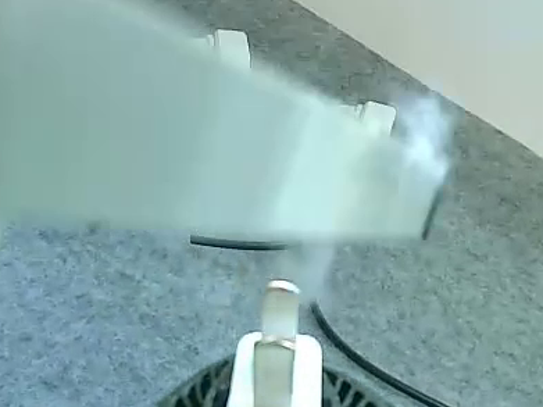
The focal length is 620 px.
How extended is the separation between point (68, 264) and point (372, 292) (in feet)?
0.489

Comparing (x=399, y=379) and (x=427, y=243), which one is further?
(x=427, y=243)

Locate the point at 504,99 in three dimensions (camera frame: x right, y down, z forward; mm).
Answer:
(163, -73, 435)

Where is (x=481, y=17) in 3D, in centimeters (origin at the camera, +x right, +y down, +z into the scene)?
(14.0, -12.4, 41.9)

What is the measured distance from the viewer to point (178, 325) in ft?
0.941

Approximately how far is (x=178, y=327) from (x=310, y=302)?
0.066 metres

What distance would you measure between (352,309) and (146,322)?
0.101m

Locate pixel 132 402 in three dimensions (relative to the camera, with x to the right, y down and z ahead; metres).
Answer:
(-0.057, 0.082, 0.259)

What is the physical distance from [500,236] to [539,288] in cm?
3.9

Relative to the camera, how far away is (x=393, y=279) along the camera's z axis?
1.085 feet

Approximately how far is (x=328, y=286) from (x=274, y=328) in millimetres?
215

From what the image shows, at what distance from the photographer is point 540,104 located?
421 mm

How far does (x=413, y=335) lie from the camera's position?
1.013 feet

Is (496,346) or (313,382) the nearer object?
(313,382)

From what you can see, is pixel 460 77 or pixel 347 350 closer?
pixel 347 350

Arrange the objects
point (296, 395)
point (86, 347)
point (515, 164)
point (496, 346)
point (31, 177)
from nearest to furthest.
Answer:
point (31, 177), point (296, 395), point (86, 347), point (496, 346), point (515, 164)

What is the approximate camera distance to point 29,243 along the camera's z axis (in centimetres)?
30.1

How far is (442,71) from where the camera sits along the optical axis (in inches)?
17.86

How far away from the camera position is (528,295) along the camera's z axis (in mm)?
342

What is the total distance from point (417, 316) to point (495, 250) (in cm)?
7.7

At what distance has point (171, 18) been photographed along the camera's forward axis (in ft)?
1.455

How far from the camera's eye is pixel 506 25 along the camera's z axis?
0.412 metres

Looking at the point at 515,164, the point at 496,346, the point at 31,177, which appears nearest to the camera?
the point at 31,177
